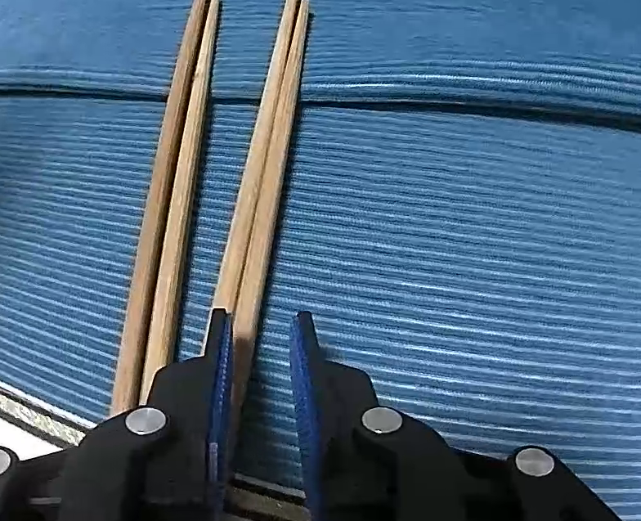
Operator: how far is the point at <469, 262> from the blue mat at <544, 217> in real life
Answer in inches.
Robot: Somewhere around 1.3in.
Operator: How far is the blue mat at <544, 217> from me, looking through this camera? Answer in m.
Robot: Estimated at 0.160m.
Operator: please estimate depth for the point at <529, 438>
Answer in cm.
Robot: 12.7cm.
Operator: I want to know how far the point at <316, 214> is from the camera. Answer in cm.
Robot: Around 16.9cm.
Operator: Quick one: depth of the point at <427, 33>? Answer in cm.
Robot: It's about 19.8cm away.
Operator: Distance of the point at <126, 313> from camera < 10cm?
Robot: no
